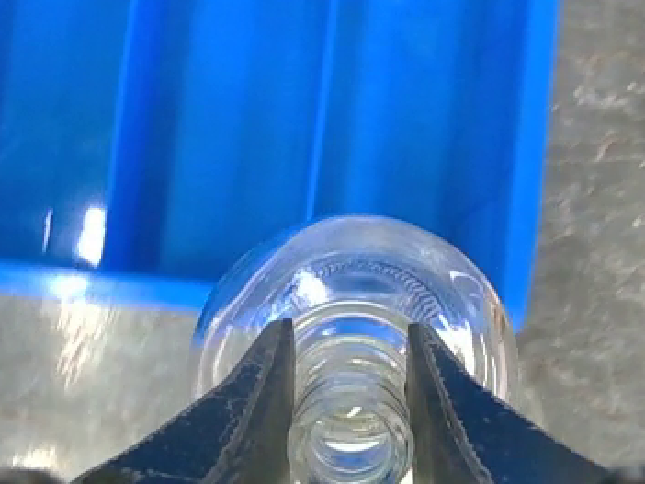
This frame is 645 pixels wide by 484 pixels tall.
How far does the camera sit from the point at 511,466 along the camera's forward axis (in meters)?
0.077

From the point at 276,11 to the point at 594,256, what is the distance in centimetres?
21.1

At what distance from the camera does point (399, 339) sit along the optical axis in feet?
0.509

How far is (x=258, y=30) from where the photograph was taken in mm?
366

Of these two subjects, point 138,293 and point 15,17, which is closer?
point 138,293

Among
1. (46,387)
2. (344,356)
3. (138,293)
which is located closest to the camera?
(344,356)

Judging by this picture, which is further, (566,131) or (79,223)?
(566,131)

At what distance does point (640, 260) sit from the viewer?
381mm

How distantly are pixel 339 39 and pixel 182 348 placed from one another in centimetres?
17.5

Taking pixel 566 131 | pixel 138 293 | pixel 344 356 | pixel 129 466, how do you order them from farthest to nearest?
1. pixel 566 131
2. pixel 138 293
3. pixel 344 356
4. pixel 129 466

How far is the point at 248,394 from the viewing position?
10.4cm

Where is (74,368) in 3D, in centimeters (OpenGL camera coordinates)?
(-12.1, -6.2, -35.7)

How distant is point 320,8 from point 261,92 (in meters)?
0.053

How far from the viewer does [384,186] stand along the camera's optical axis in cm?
36.9

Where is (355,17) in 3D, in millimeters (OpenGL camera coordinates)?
(17, 116, -371)

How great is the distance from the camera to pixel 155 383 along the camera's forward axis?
0.360m

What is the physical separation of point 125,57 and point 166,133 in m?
0.063

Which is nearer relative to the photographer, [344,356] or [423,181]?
[344,356]

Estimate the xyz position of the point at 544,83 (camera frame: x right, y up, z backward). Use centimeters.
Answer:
(9.3, 6.6, -29.5)

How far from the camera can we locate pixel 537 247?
1.237 ft

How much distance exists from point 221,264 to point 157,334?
4.7 cm

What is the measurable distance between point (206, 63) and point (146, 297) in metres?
0.140

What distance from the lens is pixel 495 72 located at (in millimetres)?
336
